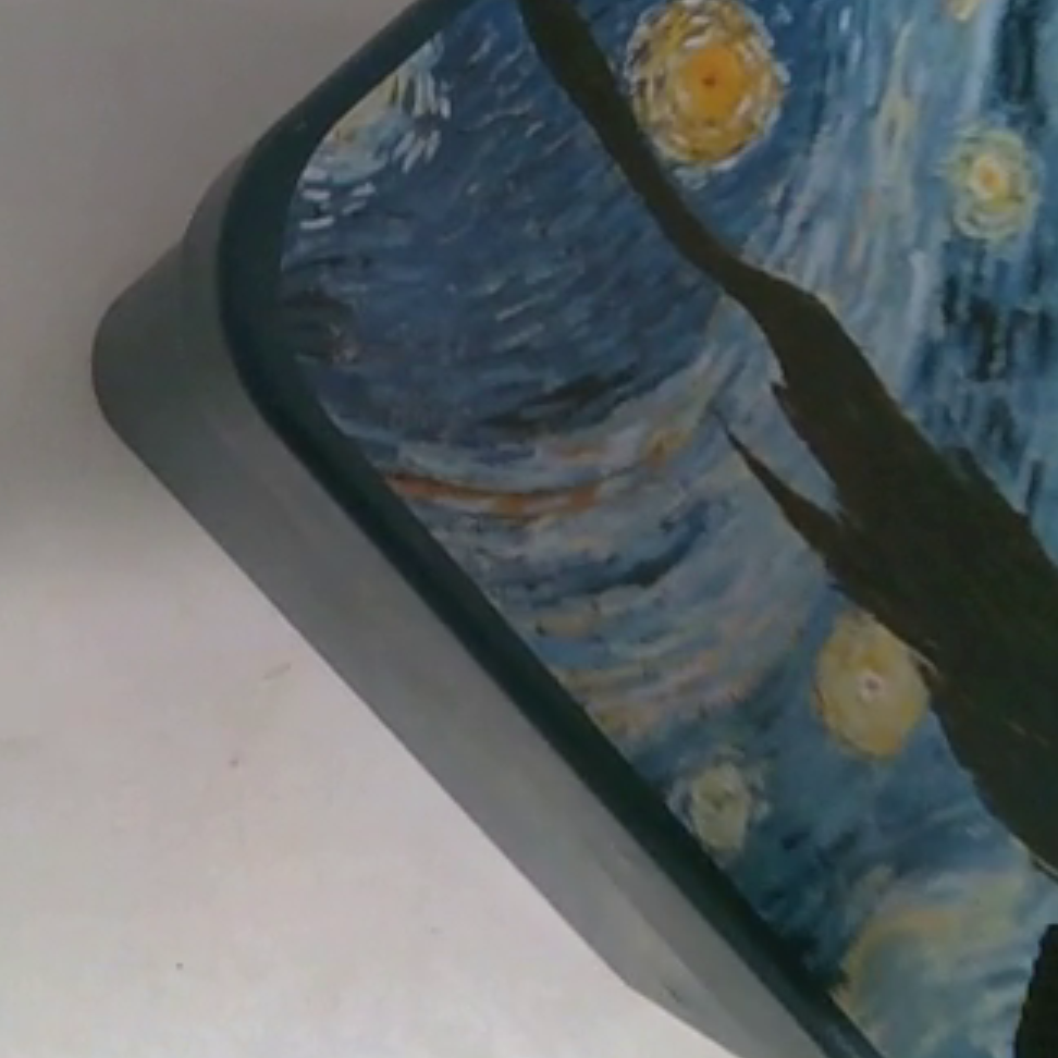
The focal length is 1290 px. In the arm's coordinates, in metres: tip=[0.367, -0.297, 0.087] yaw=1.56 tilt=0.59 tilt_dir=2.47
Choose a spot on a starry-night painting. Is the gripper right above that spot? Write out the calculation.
Starry-night painting: at (850, 288)
Going straight down, the gripper lands at: (167, 813)
Offset right in the picture ~ 0.037 m
Offset up in the picture ~ 0.052 m
Picture right, in the arm's axes = (cos(yaw), sin(yaw)) = (cos(1.56), sin(1.56)) = (0.011, 1.000)
Picture up, in the arm's axes = (-sin(yaw), cos(yaw)) = (-1.000, 0.011)
Move = offset right * picture right + offset up * picture up = 0.037 * (0.011, 1.000) + 0.052 * (-1.000, 0.011) = (-0.052, 0.038) m
Target = tip + move = (0.367, -0.297) + (-0.052, 0.038) = (0.315, -0.259) m
Distance to move = sqrt((-0.052)**2 + 0.038**2) = 0.064 m
Lined up (within 0.02 m)? 0.064 >= 0.02, so no
